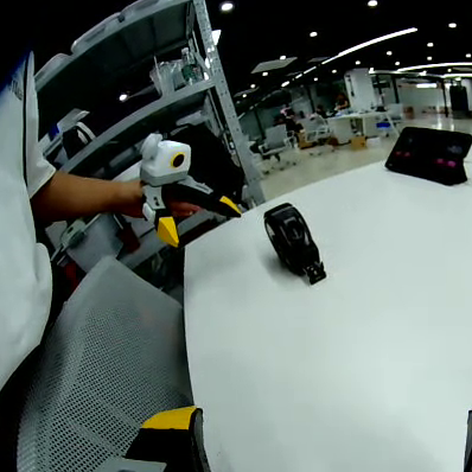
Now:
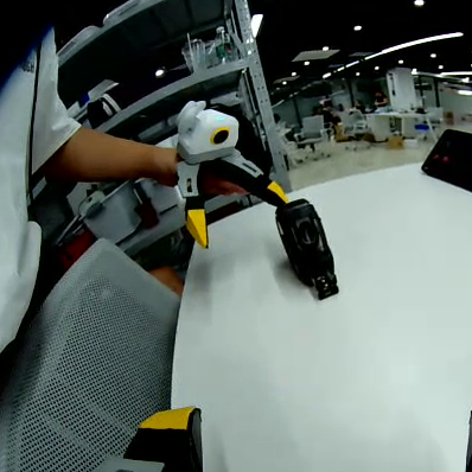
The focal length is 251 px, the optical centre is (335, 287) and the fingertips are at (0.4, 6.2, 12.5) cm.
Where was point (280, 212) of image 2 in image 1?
[268, 216]
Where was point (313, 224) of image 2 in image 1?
[299, 222]
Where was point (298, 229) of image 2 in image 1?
[287, 227]
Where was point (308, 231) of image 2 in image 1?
[296, 228]
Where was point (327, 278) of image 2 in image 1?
[315, 266]
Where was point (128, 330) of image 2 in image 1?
[139, 335]
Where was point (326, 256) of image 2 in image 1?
[311, 249]
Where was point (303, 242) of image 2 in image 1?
[292, 238]
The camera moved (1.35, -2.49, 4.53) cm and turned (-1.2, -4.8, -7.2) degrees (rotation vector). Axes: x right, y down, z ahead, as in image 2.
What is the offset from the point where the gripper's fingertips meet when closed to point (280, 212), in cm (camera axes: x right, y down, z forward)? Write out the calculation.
Match in image 1: (268, 216)
Lens distortion: small
Corrected for the turn = (268, 216) rotated by (1.2, 4.8, 7.2) degrees = (299, 205)
Disparity in x = 299 - 280 = 19 px
Pixels from centre = 299 - 335 = -36 px
Depth = (focal length × move right - pixels from centre × move ahead) / disparity = (251 × 1.35 - (-36) × 4.53) / 19 = (338.85 - (-163.08)) / 19 = 501.93 / 19 = 26.4 cm
Right of the camera ≈ -6.0 cm
Down from the camera ≈ -8.2 cm
Offset = (right, down, depth) - fingertips = (-6.0, -8.2, 26.4) - (0.4, 6.2, 12.5) = (-6.4, -14.4, 13.9) cm
If I closed now, would that point be between the fingertips? no
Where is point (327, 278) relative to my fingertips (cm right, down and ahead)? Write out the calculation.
Match in image 1: (315, 266)
Lens distortion: small
Corrected for the turn = (315, 266) rotated by (1.2, 4.8, 7.2) degrees = (339, 260)
Disparity in y = 260 - 278 = -18 px
Pixels from centre = 260 - 287 = -27 px
Depth = (focal length × move down - pixels from centre × move ahead) / disparity = (251 × (-2.49) - (-27) × 4.53) / (-18) = (-624.99 - (-122.31)) / (-18) = -502.68 / (-18) = 27.9 cm
Right of the camera = (x - centre x) × depth / focal length = (327 - 335) × 27.9 / 251 = -0.9 cm
Down from the camera = (y - centre y) × depth / focal length = (278 - 287) × 27.9 / 251 = -1.0 cm
Offset = (right, down, depth) - fingertips = (-0.9, -1.0, 27.9) - (0.4, 6.2, 12.5) = (-1.3, -7.2, 15.4) cm
If I closed now, would that point be between the fingertips? no
